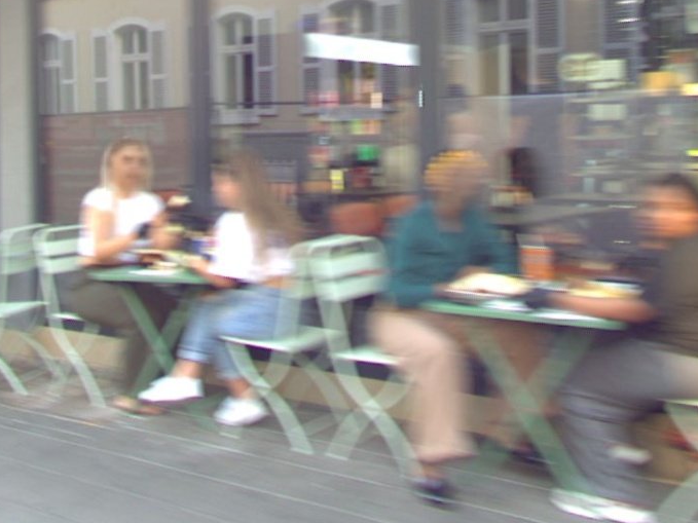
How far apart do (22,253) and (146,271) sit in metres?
0.86

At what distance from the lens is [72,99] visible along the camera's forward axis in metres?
6.45

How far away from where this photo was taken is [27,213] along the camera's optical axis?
20.4 ft

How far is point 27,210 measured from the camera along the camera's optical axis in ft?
20.4

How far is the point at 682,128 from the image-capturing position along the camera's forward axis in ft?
35.3

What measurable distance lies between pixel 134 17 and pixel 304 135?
38.7ft

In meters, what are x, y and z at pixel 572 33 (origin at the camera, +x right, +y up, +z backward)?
(3.49, 3.51, -16.33)

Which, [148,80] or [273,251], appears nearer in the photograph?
[273,251]

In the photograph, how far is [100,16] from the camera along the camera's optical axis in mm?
6607

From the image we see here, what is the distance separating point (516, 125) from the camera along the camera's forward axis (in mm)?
10935

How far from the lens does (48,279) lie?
5939 millimetres

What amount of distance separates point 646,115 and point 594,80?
709cm

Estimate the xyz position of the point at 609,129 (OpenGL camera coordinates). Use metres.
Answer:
(2.08, 1.05, -8.50)

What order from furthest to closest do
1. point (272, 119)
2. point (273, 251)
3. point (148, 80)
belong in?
1. point (272, 119)
2. point (148, 80)
3. point (273, 251)

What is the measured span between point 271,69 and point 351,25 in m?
10.8

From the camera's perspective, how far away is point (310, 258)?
4.29m

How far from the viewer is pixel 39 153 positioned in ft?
20.3

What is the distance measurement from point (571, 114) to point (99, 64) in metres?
3.27

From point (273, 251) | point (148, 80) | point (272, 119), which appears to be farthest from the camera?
point (272, 119)

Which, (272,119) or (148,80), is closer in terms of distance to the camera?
(148,80)

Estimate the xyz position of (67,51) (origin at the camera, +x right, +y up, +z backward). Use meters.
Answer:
(-1.83, 1.31, -6.40)

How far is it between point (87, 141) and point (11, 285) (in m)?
1.03
